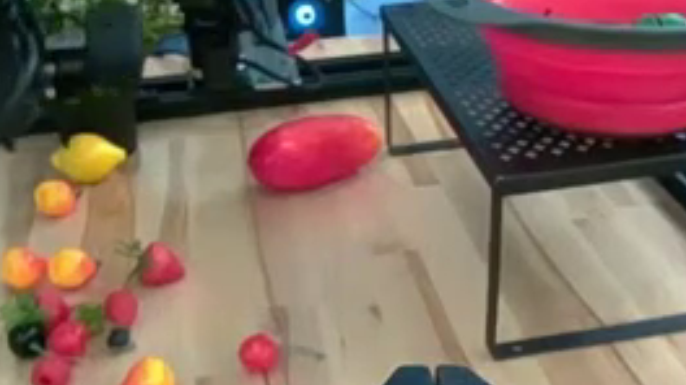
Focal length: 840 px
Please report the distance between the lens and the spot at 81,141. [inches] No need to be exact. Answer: 30 inches
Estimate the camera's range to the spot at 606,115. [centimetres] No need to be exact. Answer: 48 centimetres
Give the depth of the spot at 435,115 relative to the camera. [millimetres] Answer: 865 millimetres
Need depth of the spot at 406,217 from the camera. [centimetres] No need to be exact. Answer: 70 centimetres
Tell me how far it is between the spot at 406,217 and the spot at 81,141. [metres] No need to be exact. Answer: 0.30 metres
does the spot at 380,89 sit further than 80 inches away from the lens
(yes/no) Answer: no
